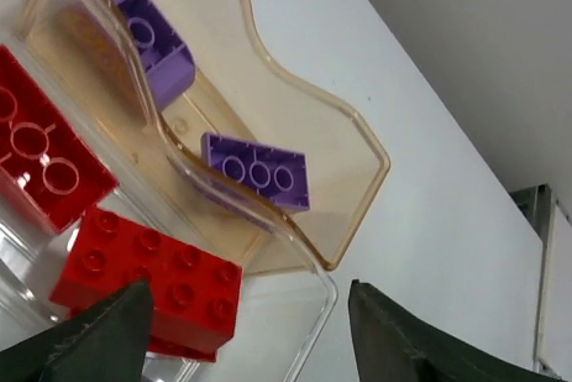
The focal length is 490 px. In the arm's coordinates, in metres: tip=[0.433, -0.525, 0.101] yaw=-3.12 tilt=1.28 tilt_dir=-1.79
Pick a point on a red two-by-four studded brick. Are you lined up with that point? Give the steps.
Red two-by-four studded brick: at (195, 286)
Where the gripper would land if lowered vertically: (194, 307)
Offset right in the picture: about 0.001 m
Offset up in the picture: about 0.008 m
Picture right, in the arm's axes = (cos(yaw), sin(yaw)) = (cos(-3.12), sin(-3.12)) = (-1.000, -0.022)
Picture up, in the arm's axes = (-sin(yaw), cos(yaw)) = (0.022, -1.000)
Move = offset right * picture right + offset up * picture up = 0.001 * (-1.000, -0.022) + 0.008 * (0.022, -1.000) = (-0.001, -0.008) m
New position = tip + move = (0.433, -0.525) + (-0.001, -0.008) = (0.432, -0.533) m
Distance to move = sqrt((-0.001)^2 + (-0.008)^2) = 0.008 m
Lined up (within 0.02 m)? 0.008 < 0.02, so yes
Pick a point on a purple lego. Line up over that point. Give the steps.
Purple lego: at (168, 61)
Where the gripper would land if lowered vertically: (194, 307)
Offset right in the picture: about -0.008 m
Offset up in the picture: about 0.115 m
Picture right, in the arm's axes = (cos(yaw), sin(yaw)) = (cos(-3.12), sin(-3.12)) = (-1.000, -0.022)
Picture up, in the arm's axes = (-sin(yaw), cos(yaw)) = (0.022, -1.000)
Move = offset right * picture right + offset up * picture up = -0.008 * (-1.000, -0.022) + 0.115 * (0.022, -1.000) = (0.011, -0.115) m
New position = tip + move = (0.433, -0.525) + (0.011, -0.115) = (0.444, -0.640) m
Distance to move = sqrt(0.011^2 + (-0.115)^2) = 0.116 m
Lined up before the move (within 0.02 m)? 0.116 >= 0.02, so no
